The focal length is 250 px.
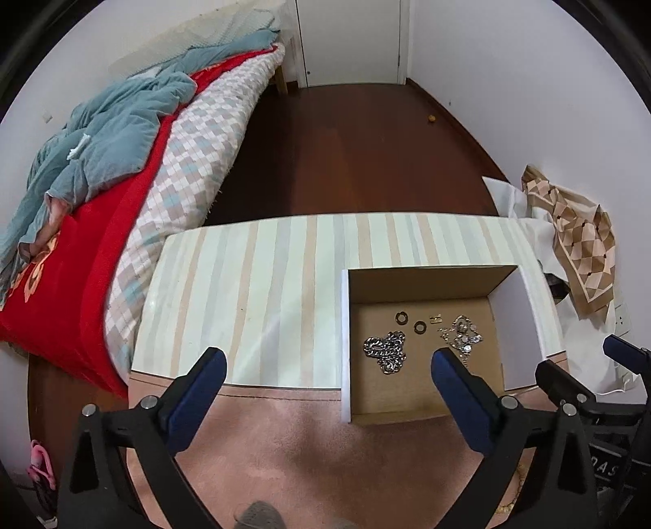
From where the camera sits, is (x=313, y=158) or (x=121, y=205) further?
(x=313, y=158)

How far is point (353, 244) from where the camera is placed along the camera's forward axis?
0.30 metres

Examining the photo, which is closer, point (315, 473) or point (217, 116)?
point (315, 473)

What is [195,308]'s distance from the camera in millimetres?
274

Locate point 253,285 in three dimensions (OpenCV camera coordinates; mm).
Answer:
(-87, 11, 284)

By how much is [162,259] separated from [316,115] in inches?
58.01

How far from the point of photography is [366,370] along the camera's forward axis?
231mm

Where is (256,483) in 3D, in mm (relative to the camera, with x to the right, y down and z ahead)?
(-70, 206, 177)

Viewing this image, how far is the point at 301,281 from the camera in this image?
0.921 feet

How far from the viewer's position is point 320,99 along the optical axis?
4.958ft

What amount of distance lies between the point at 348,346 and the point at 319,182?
973mm

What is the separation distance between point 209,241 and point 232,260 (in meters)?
0.06

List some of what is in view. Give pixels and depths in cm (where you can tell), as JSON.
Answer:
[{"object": "tangled silver necklace", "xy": [462, 332]}, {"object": "small gold clasp", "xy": [435, 318], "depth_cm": 24.8}, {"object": "open cardboard box", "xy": [513, 318], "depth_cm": 20.2}, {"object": "striped cover", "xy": [260, 293], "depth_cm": 27.8}, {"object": "pink cloth", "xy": [292, 440], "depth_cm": 20.1}, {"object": "patterned scarf", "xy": [578, 240]}]

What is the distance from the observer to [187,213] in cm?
37.3

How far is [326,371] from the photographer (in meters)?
0.23

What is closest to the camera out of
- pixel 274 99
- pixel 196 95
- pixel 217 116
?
pixel 217 116

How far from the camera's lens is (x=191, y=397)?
72mm

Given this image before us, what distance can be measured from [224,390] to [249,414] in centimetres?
3.5
